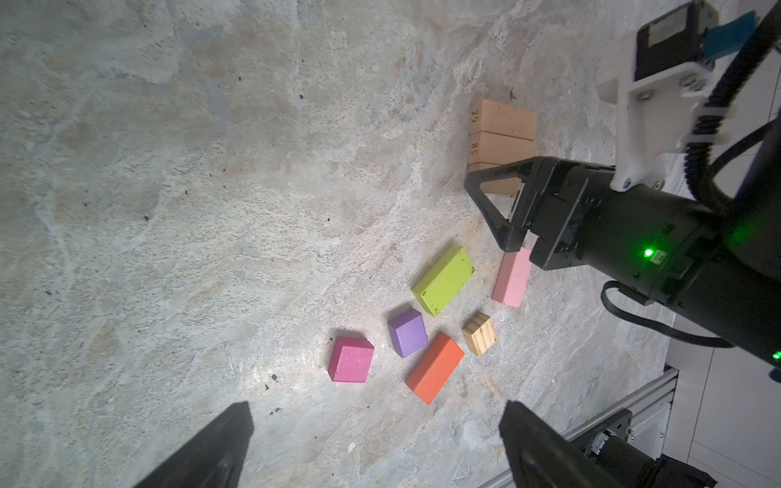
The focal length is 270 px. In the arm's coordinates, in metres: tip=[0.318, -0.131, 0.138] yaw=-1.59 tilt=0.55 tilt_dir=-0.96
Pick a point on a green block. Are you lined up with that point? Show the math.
Green block: at (448, 275)
Where the gripper would land: (297, 307)
Error right in the image ≈ 0.133 m
Error up in the image ≈ 0.015 m
Image right, in the arm's axes = (cos(yaw), sin(yaw)) = (cos(-1.59), sin(-1.59)) = (-0.019, -1.000)
Image up, in the arm's axes = (-sin(yaw), cos(yaw)) = (1.000, -0.019)
Move = error right × image right + error up × image up = 0.133 × (-0.019, -1.000) + 0.015 × (1.000, -0.019) = (0.012, -0.133) m
Target = tip + move = (0.318, -0.131) + (0.012, -0.133) = (0.330, -0.264) m
Length of the move = √(0.012² + (-0.133)²) = 0.134 m
Lined up (within 0.02 m)? 0.134 ≥ 0.02, so no
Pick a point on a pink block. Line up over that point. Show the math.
Pink block: at (516, 265)
Where the gripper would land: (297, 307)
Error right in the image ≈ 0.227 m
Error up in the image ≈ 0.016 m
Image right, in the arm's axes = (cos(yaw), sin(yaw)) = (cos(-1.59), sin(-1.59)) = (-0.019, -1.000)
Image up, in the arm's axes = (-sin(yaw), cos(yaw)) = (1.000, -0.019)
Move = error right × image right + error up × image up = 0.227 × (-0.019, -1.000) + 0.016 × (1.000, -0.019) = (0.012, -0.227) m
Target = tip + move = (0.318, -0.131) + (0.012, -0.227) = (0.330, -0.358) m
Length of the move = √(0.012² + (-0.227)²) = 0.227 m
Lined up already (within 0.02 m)? 0.227 ≥ 0.02, so no
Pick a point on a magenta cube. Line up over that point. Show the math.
Magenta cube: at (354, 351)
Where the gripper would land: (297, 307)
Error right in the image ≈ 0.040 m
Error up in the image ≈ -0.036 m
Image right, in the arm's axes = (cos(yaw), sin(yaw)) = (cos(-1.59), sin(-1.59)) = (-0.019, -1.000)
Image up, in the arm's axes = (-sin(yaw), cos(yaw)) = (1.000, -0.019)
Move = error right × image right + error up × image up = 0.040 × (-0.019, -1.000) + (-0.036) × (1.000, -0.019) = (-0.037, -0.039) m
Target = tip + move = (0.318, -0.131) + (-0.037, -0.039) = (0.281, -0.170) m
Length of the move = √((-0.037)² + (-0.039)²) = 0.054 m
Lined up already (within 0.02 m)? 0.054 ≥ 0.02, so no
